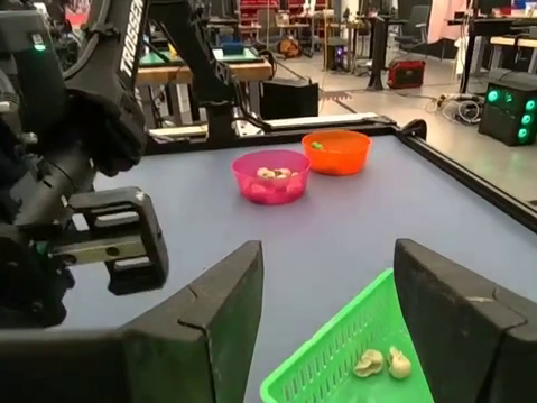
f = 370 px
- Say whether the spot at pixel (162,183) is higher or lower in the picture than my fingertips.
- higher
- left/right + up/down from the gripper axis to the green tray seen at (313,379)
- right 0.1 in and down 5.4 in
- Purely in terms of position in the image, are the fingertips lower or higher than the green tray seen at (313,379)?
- higher
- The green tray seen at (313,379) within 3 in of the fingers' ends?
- no
